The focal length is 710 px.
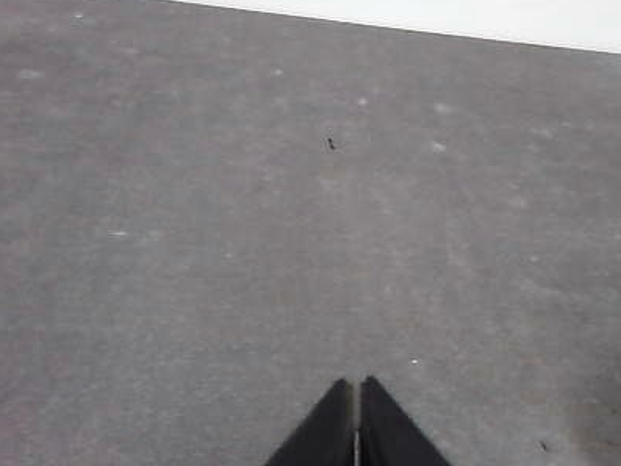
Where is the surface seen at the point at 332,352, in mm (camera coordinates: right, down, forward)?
(10, 52, 309)

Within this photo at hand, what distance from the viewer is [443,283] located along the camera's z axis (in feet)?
1.179

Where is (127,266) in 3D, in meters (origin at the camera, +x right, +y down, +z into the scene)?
(-0.086, 0.016, 0.343)

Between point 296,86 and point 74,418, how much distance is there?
34.7cm

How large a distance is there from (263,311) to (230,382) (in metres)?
0.046

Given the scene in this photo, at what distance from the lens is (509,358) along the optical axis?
0.316m

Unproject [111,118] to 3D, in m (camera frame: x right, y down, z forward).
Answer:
(-0.128, -0.075, 0.471)

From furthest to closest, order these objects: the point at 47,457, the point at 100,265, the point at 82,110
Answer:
the point at 82,110
the point at 100,265
the point at 47,457

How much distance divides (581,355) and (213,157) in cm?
24.3

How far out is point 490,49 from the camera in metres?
0.688

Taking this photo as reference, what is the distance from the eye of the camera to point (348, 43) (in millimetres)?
654

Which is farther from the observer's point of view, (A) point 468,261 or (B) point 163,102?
(B) point 163,102

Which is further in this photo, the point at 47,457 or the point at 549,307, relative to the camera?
the point at 549,307

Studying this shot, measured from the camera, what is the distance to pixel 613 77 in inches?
26.20

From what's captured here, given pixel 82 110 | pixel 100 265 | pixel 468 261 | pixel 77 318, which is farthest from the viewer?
pixel 82 110

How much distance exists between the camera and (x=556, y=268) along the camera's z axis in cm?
38.1

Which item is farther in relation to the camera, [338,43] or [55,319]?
[338,43]

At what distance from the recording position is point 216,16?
668 mm

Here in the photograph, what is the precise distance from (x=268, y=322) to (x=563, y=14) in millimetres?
537

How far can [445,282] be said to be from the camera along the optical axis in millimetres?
359

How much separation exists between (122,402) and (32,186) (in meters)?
0.167

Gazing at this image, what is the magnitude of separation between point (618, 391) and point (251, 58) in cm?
40.0

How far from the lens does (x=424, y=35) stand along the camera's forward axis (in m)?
0.701
